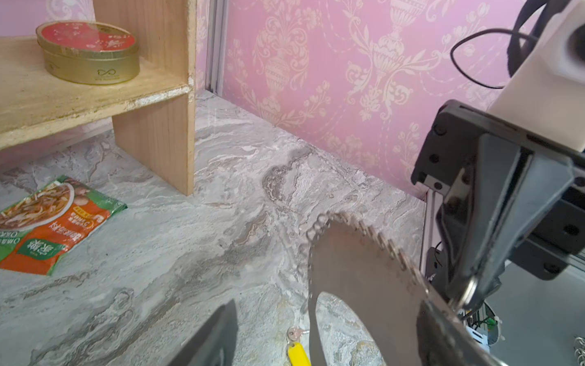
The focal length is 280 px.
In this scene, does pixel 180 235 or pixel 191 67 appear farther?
pixel 180 235

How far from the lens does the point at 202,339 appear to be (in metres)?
0.084

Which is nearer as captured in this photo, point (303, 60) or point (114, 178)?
point (114, 178)

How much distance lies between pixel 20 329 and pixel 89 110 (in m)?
0.249

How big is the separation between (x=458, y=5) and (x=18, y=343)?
2.758ft

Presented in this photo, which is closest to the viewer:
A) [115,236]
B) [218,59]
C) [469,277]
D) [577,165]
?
[469,277]

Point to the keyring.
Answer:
[362, 270]

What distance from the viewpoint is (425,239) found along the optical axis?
596mm

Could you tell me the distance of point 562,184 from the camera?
0.117 metres

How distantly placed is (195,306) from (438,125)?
1.290ft

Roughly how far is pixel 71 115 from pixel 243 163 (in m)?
0.362

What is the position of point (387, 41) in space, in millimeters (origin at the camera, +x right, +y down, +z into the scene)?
(230, -317, 615)

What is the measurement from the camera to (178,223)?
0.511m

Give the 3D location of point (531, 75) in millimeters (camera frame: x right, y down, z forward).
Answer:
(125, -52, 125)

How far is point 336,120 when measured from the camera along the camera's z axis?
2.547ft

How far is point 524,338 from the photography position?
18.58 inches

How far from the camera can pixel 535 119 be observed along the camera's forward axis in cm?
13.7

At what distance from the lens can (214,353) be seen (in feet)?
0.280
